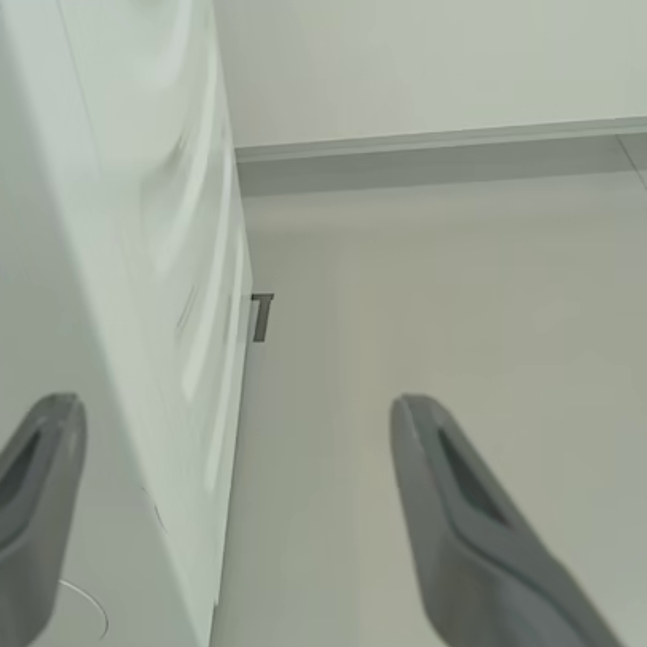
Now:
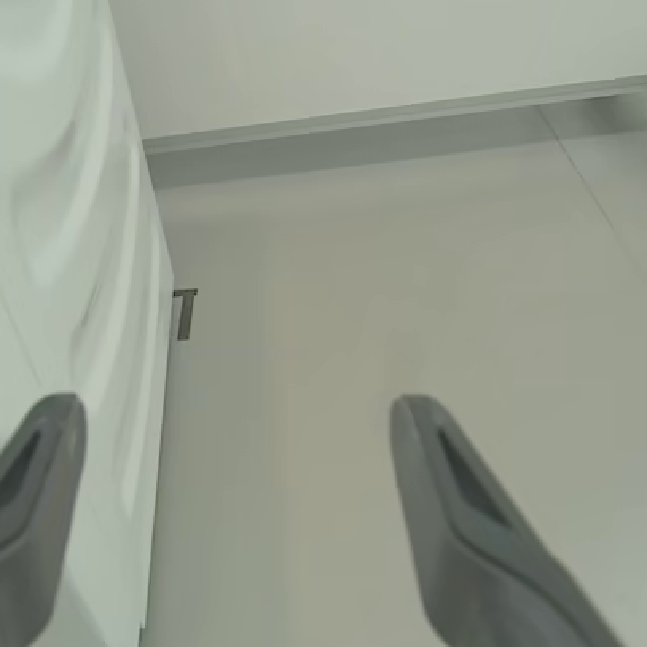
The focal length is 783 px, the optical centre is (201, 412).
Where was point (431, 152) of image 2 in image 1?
[508, 175]
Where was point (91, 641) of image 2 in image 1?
[175, 609]
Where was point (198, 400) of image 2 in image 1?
[271, 399]
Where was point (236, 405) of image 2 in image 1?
[308, 406]
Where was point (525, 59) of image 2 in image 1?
[608, 89]
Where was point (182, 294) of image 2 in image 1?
[259, 297]
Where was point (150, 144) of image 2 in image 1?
[242, 153]
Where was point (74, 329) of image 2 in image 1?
[178, 320]
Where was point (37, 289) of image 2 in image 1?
[154, 278]
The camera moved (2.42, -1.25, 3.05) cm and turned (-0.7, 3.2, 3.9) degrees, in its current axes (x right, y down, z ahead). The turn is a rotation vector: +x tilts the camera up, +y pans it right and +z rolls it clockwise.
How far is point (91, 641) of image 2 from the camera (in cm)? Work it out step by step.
Same point in image 1: (175, 609)
Lens distortion: small
With the camera's turn undone = (175, 609) rotated by (0.7, -3.2, -3.9) degrees = (144, 602)
Disparity in x = 144 - 91 = 53 px
Pixels from centre = 144 - 201 = -57 px
Depth = (focal length · move right - pixels from centre · move ahead) / disparity = (783 · 2.42 - (-57) · 3.05) / 53 = (1894.86 - (-173.85)) / 53 = 2068.71 / 53 = 39.0 cm
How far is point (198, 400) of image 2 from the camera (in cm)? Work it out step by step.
Same point in image 1: (271, 399)
Lens distortion: small
With the camera's turn undone = (271, 399) rotated by (0.7, -3.2, -3.9) degrees = (226, 386)
Disparity in x = 226 - 198 = 28 px
Pixels from centre = 226 - 201 = 25 px
Depth = (focal length · move right - pixels from centre · move ahead) / disparity = (783 · 2.42 - 25 · 3.05) / 28 = (1894.86 - 76.25) / 28 = 1818.61 / 28 = 65.0 cm
